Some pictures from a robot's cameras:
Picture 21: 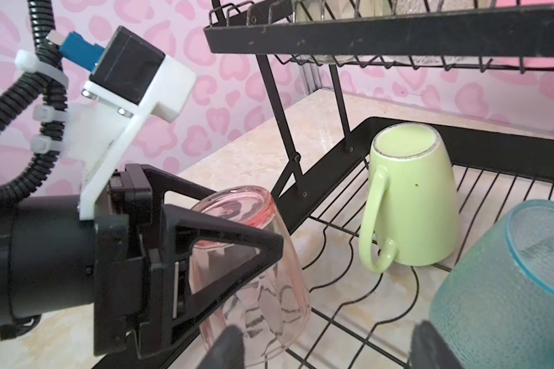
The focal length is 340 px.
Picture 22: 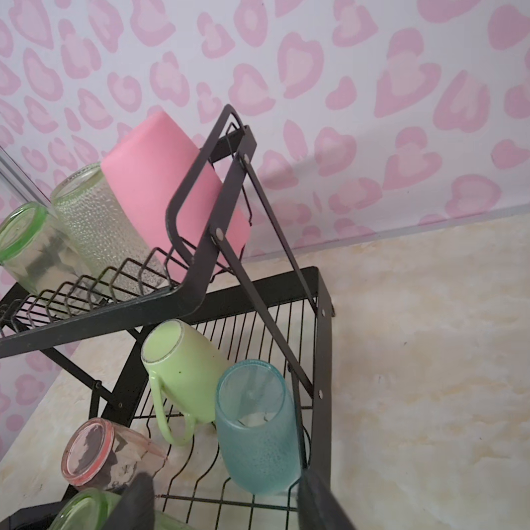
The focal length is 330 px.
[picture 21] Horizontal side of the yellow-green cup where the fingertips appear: left
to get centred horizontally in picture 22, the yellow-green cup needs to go right.
